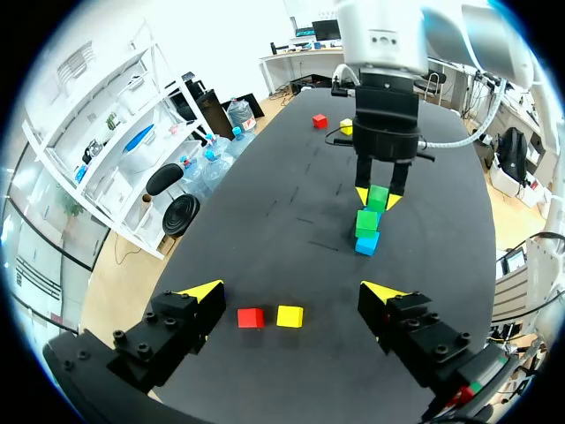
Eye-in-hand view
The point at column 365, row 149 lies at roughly 15 cm from the camera.
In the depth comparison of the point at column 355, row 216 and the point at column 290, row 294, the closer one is the point at column 290, row 294.
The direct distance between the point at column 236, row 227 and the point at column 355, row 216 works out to 23 cm.
